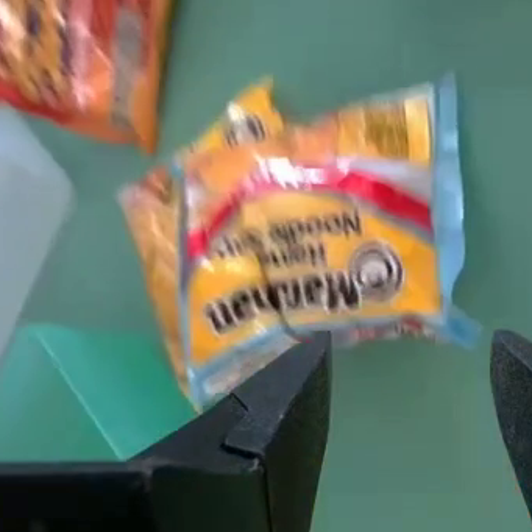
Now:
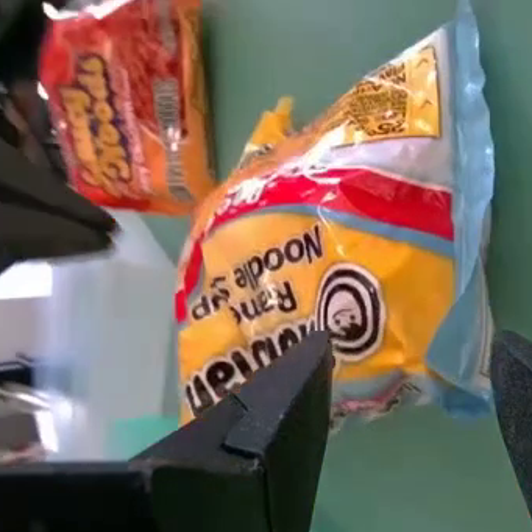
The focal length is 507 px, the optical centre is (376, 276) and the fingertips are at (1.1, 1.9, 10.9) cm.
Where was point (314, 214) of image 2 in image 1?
[352, 203]
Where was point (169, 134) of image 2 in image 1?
[121, 62]
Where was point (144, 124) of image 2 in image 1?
[97, 43]
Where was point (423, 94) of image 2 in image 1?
[419, 135]
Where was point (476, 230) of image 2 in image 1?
[457, 233]
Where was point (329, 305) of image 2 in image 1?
[361, 264]
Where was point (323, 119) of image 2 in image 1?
[334, 124]
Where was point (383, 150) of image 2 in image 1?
[393, 166]
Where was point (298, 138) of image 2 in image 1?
[308, 130]
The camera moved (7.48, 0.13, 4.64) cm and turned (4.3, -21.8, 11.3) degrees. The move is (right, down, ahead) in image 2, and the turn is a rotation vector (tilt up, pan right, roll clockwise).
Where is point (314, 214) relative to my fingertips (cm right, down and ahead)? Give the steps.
In image 1: (352, 203)
Lens distortion: small
With the camera's turn undone = (352, 203) rotated by (-4.3, 21.8, -11.3) degrees = (539, 226)
Disparity in x = 539 - 314 = 225 px
Pixels from centre = 539 - 376 = 163 px
Depth = (focal length × move right - pixels from centre × move ahead) / disparity = (507 × 7.48 - 163 × 4.64) / 225 = (3792.36 - 756.32) / 225 = 3036.04 / 225 = 13.5 cm
Right of the camera = (x - centre x) × depth / focal length = (314 - 376) × 13.5 / 507 = -1.7 cm
Down from the camera = (y - centre y) × depth / focal length = (214 - 276) × 13.5 / 507 = -1.7 cm
Offset = (right, down, depth) - fingertips = (-1.7, -1.7, 13.5) - (1.1, 1.9, 10.9) = (-2.8, -3.6, 2.6) cm
Between the fingers? no
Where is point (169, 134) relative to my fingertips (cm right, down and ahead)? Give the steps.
In image 1: (121, 62)
Lens distortion: small
With the camera's turn undone = (121, 62) rotated by (-4.3, 21.8, -11.3) degrees = (307, 156)
Disparity in x = 307 - 169 = 138 px
Pixels from centre = 307 - 376 = -69 px
Depth = (focal length × move right - pixels from centre × move ahead) / disparity = (507 × 7.48 - (-69) × 4.64) / 138 = (3792.36 - (-320.16)) / 138 = 4112.52 / 138 = 29.8 cm
Right of the camera = (x - centre x) × depth / focal length = (169 - 376) × 29.8 / 507 = -12.2 cm
Down from the camera = (y - centre y) × depth / focal length = (134 - 276) × 29.8 / 507 = -8.3 cm
Offset = (right, down, depth) - fingertips = (-12.2, -8.3, 29.8) - (1.1, 1.9, 10.9) = (-13.3, -10.2, 18.9) cm
Between the fingers? no
